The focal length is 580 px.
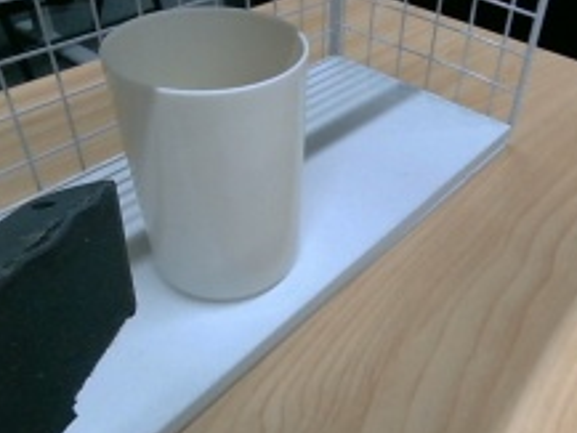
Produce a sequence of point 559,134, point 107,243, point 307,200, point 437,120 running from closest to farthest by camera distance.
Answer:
point 107,243
point 307,200
point 437,120
point 559,134

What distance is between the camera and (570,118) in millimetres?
418

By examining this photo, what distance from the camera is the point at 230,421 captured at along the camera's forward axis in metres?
0.224

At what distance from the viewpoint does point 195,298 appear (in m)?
0.253

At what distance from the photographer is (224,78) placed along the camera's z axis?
25.3 centimetres

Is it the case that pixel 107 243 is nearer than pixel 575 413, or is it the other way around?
pixel 107 243

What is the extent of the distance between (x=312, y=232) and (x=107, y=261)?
20.5 cm

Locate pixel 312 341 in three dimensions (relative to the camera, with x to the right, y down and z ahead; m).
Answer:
(0.011, 0.055, 0.253)

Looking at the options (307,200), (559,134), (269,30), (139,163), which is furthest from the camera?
(559,134)

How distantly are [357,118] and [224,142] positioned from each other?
0.623ft

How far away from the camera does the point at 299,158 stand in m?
0.226

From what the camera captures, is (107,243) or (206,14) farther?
(206,14)

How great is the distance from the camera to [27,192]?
332mm

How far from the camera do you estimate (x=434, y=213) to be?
323 millimetres

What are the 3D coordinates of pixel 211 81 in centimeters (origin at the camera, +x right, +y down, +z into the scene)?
(-3.2, -5.8, 25.4)

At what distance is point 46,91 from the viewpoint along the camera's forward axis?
426 mm

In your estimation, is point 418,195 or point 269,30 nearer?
point 269,30

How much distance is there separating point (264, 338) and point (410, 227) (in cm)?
11.2

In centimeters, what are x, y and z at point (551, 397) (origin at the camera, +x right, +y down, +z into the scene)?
(11.1, 7.7, 23.0)

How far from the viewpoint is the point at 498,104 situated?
425mm

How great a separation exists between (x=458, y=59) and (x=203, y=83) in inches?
11.96

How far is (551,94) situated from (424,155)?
18.7cm

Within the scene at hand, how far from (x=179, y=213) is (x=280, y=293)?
2.41 inches
